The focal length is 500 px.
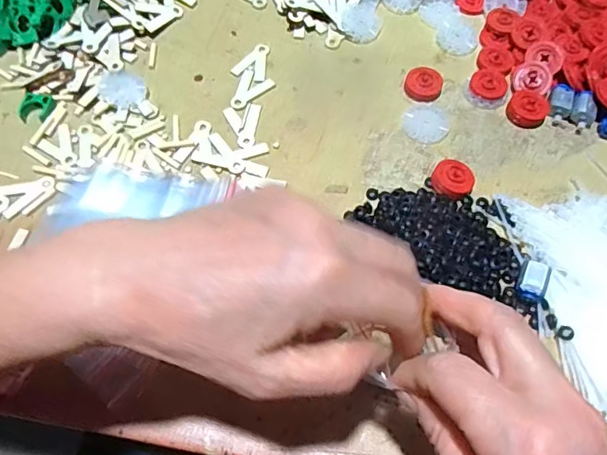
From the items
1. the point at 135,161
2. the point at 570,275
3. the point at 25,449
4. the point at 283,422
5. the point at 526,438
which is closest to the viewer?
the point at 526,438

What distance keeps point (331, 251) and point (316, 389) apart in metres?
0.056

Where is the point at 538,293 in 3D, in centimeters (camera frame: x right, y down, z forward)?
(16.1, 4.5, 34.4)

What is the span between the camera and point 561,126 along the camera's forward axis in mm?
436

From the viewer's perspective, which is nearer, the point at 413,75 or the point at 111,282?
the point at 111,282

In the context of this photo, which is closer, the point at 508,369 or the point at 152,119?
the point at 508,369

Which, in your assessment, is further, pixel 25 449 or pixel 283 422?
pixel 25 449

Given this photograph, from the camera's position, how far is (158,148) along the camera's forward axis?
1.363 ft

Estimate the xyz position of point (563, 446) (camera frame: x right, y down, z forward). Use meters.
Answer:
(0.088, 0.075, 0.171)

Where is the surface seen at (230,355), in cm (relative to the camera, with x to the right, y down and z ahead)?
(-2.7, 4.8, 18.5)

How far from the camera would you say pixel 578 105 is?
1.409 ft

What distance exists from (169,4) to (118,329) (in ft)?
1.308

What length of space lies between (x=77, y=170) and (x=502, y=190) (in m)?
0.345

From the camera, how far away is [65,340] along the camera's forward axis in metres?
0.190

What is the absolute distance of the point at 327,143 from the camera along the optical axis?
426 millimetres

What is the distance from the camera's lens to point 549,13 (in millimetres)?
481

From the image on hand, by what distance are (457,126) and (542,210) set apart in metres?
0.102

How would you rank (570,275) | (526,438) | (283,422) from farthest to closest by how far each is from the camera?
(570,275) → (283,422) → (526,438)

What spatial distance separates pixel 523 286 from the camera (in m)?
0.347

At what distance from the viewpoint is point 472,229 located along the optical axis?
379 mm

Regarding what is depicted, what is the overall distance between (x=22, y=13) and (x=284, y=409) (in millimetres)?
420

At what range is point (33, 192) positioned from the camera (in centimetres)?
39.4

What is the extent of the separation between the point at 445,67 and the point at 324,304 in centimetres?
35.5
